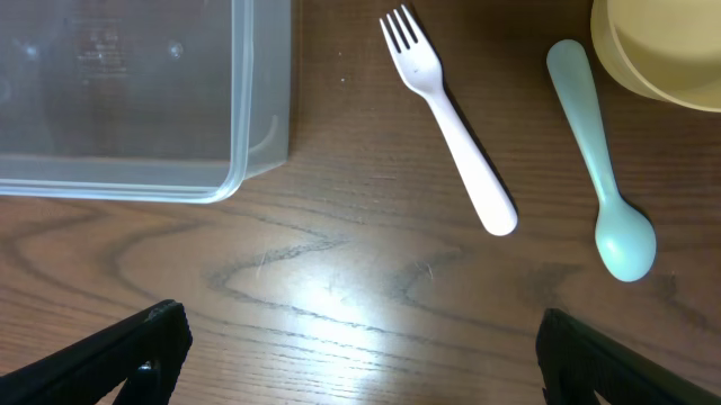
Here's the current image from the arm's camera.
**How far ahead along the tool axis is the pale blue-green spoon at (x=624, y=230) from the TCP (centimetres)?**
Around 13.0 cm.

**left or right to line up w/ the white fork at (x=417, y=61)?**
Right.

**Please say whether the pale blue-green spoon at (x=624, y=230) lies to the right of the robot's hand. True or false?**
True.

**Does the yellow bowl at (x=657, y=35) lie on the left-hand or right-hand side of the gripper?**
Right.

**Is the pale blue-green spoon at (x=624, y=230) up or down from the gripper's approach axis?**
Down.

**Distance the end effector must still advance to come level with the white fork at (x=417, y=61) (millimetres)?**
Around 180 mm.

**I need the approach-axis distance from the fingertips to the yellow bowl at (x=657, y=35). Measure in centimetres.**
Around 16.6 cm.

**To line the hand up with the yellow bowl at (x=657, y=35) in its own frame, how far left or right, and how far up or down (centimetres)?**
17.7 cm to the right, 7.1 cm up.

